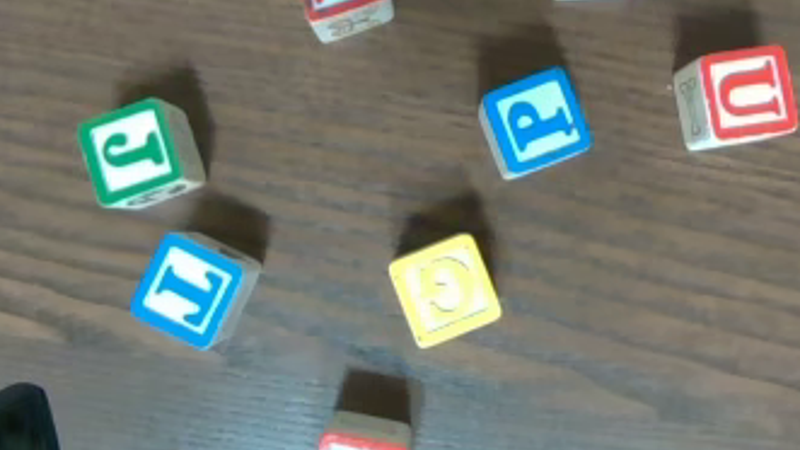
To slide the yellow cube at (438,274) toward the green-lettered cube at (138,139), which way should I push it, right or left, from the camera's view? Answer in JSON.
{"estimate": "left"}

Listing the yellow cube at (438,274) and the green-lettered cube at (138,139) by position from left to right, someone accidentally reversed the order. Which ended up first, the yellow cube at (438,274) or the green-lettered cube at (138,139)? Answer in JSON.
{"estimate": "the yellow cube"}

